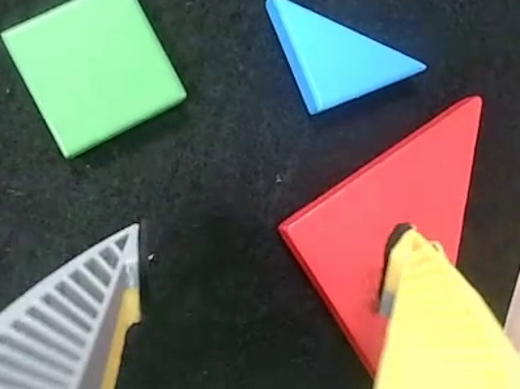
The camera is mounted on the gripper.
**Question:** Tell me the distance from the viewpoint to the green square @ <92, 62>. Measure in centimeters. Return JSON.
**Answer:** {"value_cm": 15.0}

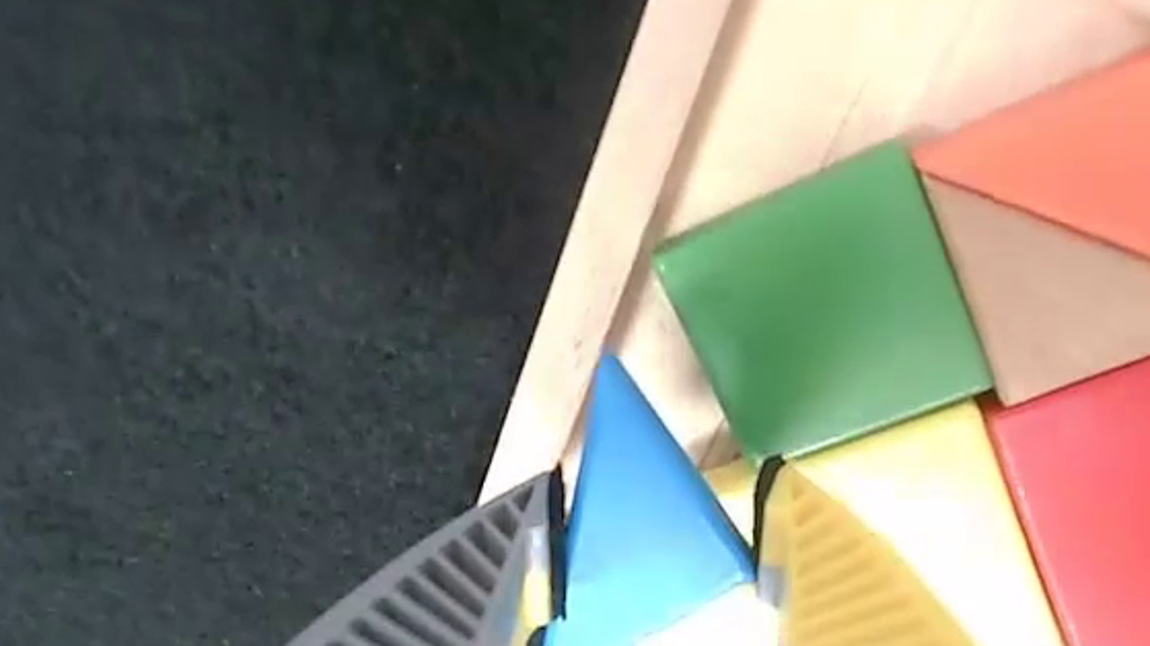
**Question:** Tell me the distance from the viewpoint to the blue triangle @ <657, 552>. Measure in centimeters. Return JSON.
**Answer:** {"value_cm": 11.3}

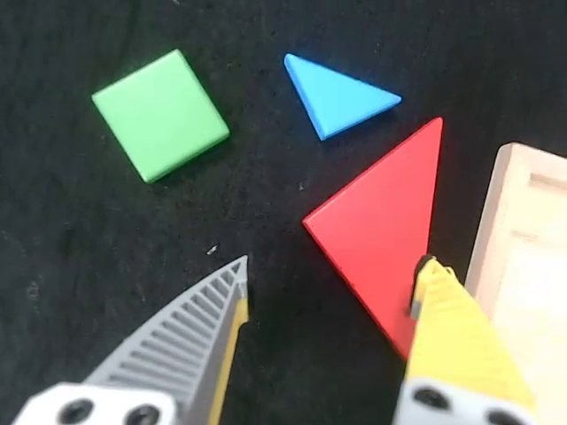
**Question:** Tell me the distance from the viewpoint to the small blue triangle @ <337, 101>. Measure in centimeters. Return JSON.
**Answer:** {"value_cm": 15.2}

